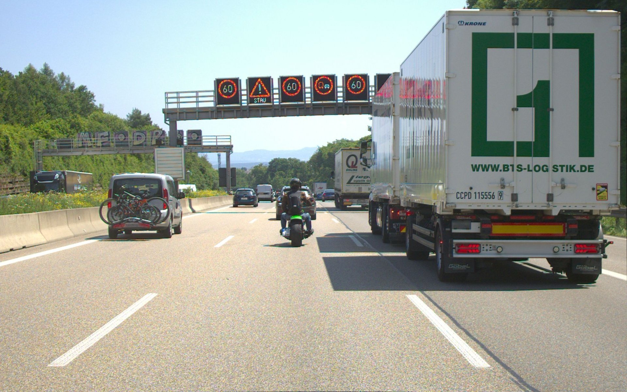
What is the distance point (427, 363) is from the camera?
9250 mm

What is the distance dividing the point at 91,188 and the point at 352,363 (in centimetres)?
3485

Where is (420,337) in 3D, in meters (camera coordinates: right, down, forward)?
(1.06, 1.41, 10.93)

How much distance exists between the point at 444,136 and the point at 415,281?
235cm

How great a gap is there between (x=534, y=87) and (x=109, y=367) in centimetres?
857

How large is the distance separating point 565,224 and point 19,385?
9569 mm

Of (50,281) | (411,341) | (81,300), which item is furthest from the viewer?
(50,281)

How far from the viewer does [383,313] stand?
12860mm

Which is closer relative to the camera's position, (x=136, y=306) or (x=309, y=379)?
(x=309, y=379)

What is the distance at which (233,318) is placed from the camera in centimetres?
1232

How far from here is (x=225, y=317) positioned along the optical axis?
12371mm

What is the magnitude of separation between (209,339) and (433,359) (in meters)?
2.31

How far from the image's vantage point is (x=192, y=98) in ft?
219

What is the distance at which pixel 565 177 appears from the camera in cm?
1554

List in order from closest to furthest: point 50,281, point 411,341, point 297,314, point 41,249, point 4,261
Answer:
point 411,341 < point 297,314 < point 50,281 < point 4,261 < point 41,249

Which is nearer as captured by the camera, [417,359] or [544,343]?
[417,359]

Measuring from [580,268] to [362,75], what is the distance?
5105 cm

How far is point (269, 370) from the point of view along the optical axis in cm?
885

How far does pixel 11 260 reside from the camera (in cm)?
2124

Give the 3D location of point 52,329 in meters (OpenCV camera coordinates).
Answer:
(-2.62, 1.38, 11.32)

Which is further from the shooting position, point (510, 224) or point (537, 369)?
point (510, 224)

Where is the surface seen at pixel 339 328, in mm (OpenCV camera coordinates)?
(283, 1386, 11429)

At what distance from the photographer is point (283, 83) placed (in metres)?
66.1
